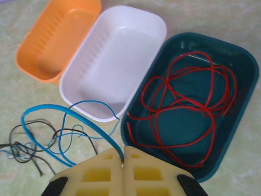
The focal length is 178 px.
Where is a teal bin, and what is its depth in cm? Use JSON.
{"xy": [245, 67], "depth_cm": 30.3}
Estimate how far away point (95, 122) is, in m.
0.399
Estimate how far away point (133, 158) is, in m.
0.078
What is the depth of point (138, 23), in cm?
41.3
